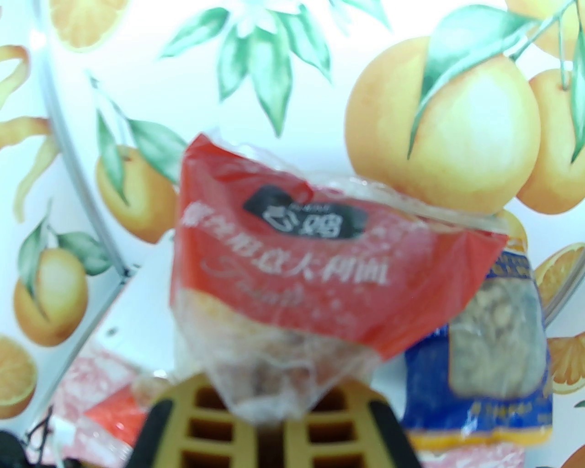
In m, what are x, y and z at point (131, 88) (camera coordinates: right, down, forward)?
(-0.258, -0.242, 0.470)

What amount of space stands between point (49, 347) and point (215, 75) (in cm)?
78.8

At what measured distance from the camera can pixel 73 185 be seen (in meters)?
0.658

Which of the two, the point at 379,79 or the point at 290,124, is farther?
the point at 290,124

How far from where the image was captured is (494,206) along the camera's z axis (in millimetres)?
387

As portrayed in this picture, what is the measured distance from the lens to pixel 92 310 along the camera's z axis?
29.76 inches

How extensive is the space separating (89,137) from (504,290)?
777mm

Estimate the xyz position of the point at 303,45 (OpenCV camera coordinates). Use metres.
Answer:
(0.039, -0.232, 0.351)

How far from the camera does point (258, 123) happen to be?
447mm

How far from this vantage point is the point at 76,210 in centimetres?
67.9

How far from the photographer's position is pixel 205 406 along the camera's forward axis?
63 millimetres

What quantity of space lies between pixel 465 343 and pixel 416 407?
3.12 inches

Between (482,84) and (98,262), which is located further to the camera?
(98,262)

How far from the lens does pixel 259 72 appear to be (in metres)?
0.395

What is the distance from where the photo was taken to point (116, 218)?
2.396 feet

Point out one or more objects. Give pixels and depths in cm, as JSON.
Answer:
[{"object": "blue bag", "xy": [493, 365], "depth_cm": 17.3}]

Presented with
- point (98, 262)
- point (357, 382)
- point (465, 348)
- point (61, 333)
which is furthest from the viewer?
point (98, 262)

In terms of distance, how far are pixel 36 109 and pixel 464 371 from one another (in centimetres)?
85.0
